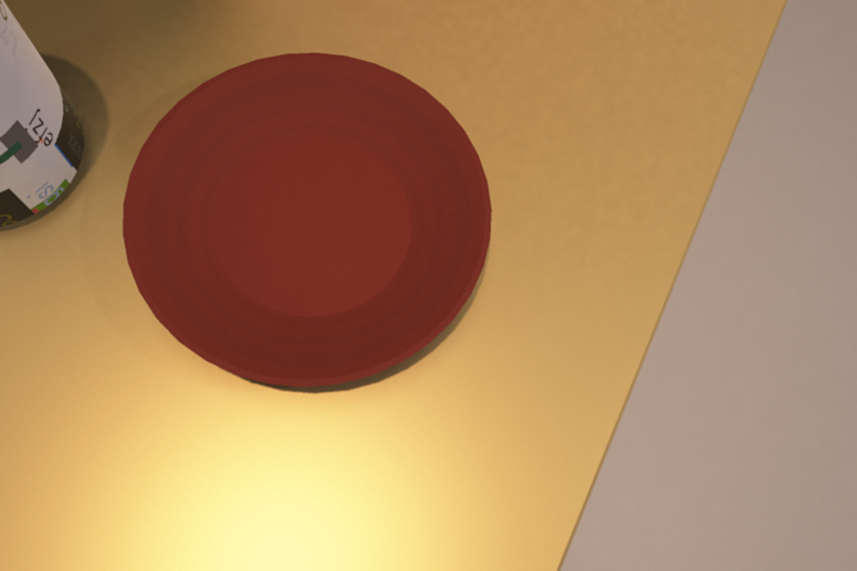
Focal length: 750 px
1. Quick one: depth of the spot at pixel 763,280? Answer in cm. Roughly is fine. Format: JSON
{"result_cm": 139}
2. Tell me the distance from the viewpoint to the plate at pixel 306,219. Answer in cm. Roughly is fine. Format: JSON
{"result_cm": 36}
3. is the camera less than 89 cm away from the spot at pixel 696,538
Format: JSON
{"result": false}
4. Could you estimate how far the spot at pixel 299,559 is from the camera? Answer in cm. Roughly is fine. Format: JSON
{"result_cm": 31}
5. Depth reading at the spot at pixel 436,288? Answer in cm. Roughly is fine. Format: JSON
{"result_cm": 34}
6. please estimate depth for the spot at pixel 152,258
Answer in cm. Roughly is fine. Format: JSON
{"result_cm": 33}
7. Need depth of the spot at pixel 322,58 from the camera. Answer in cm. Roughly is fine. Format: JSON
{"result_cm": 36}
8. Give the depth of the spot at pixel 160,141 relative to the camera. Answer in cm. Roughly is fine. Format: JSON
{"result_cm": 34}
